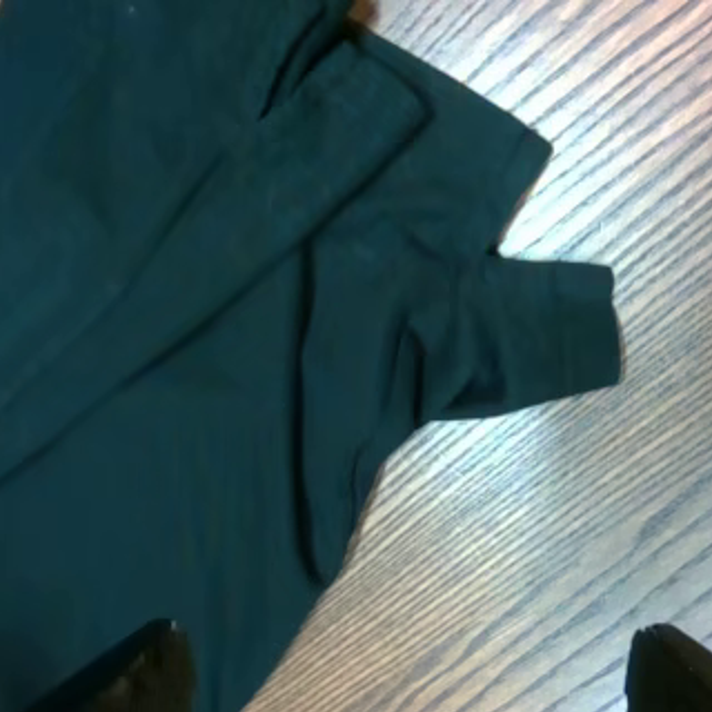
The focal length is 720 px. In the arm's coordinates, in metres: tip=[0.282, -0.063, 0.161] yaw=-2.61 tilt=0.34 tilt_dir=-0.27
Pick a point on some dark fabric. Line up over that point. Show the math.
Dark fabric: at (159, 290)
Going straight down, the gripper lands at: (525, 412)
Error right in the image ≈ -0.146 m
Error up in the image ≈ 0.040 m
Image right, in the arm's axes = (cos(yaw), sin(yaw)) = (cos(-2.61), sin(-2.61)) = (-0.862, -0.507)
Image up, in the arm's axes = (-sin(yaw), cos(yaw)) = (0.507, -0.862)
Move = error right · image right + error up · image up = -0.146 · (-0.862, -0.507) + 0.040 · (0.507, -0.862) = (0.146, 0.040) m
Target = tip + move = (0.282, -0.063) + (0.146, 0.040) = (0.428, -0.023) m
Distance to move = √(0.146² + 0.040²) = 0.151 m
Lined up already (within 0.02 m)? 0.151 ≥ 0.02, so no
